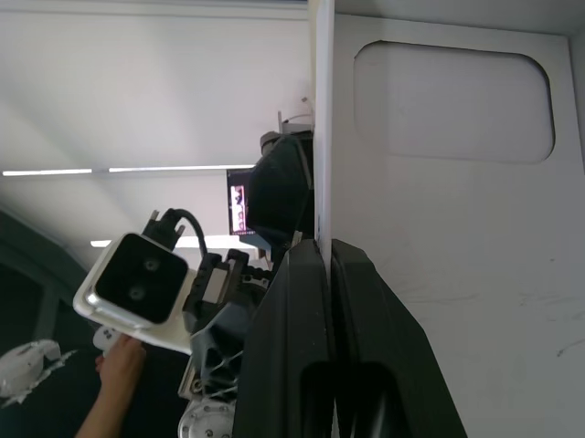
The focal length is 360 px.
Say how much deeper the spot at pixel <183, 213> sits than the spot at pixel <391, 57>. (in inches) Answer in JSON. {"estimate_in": 2.9}
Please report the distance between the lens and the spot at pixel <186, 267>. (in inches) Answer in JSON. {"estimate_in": 7.9}
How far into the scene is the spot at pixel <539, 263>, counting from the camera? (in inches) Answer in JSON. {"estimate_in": 4.9}
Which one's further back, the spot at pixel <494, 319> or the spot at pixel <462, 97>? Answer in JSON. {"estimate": "spot at pixel <462, 97>"}
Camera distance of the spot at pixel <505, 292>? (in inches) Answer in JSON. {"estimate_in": 4.8}
